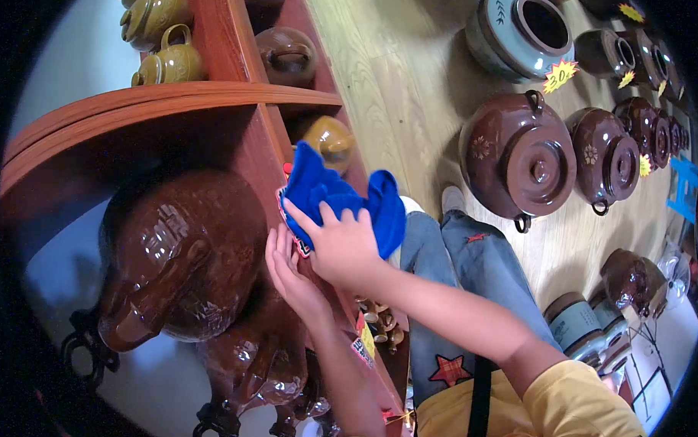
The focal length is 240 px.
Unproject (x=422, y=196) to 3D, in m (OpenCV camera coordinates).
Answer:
(0.268, -0.082, 0.833)

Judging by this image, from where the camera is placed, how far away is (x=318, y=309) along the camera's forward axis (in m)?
0.279

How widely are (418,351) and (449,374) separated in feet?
0.330

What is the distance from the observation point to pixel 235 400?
10.88 inches

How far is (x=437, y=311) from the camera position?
0.228 metres

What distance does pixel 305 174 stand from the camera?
37.2 centimetres

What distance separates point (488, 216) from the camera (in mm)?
821

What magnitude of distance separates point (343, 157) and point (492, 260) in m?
0.504

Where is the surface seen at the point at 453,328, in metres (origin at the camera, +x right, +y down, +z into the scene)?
(0.115, 0.121, 0.221)

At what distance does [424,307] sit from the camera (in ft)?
0.759

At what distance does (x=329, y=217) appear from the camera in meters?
0.326

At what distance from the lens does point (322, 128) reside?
0.622 meters

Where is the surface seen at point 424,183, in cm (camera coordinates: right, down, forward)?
(26.8, -12.6, 80.9)

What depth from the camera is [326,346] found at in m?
0.271

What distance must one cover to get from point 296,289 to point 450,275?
1.614ft
